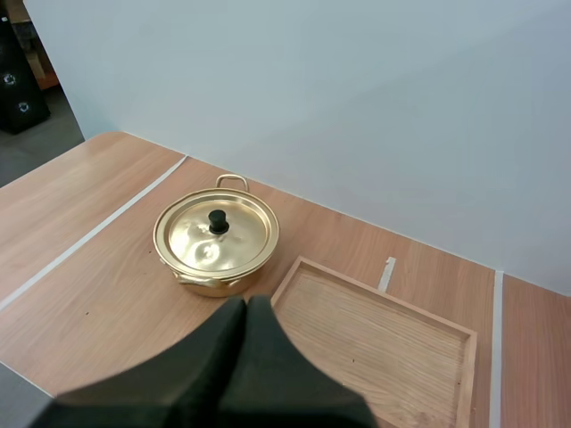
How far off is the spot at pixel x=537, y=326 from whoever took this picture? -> Approx. 48.6 cm
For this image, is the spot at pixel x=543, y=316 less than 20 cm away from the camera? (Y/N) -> N
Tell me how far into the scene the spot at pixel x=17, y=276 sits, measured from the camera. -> Approx. 48.4 cm
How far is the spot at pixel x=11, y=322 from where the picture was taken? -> Approx. 43.5 cm
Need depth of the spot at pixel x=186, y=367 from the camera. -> Approx. 6.5 cm
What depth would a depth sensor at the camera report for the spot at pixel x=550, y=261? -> Approx. 50.6 cm
